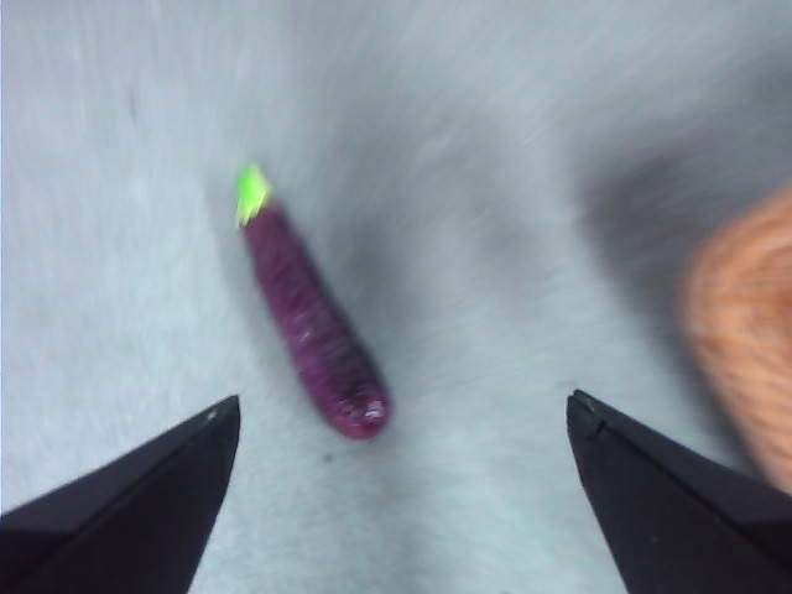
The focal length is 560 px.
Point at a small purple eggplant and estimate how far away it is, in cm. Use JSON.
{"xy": [314, 328], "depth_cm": 30.5}
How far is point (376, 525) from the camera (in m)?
0.32
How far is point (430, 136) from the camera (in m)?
0.36
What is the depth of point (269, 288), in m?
0.32
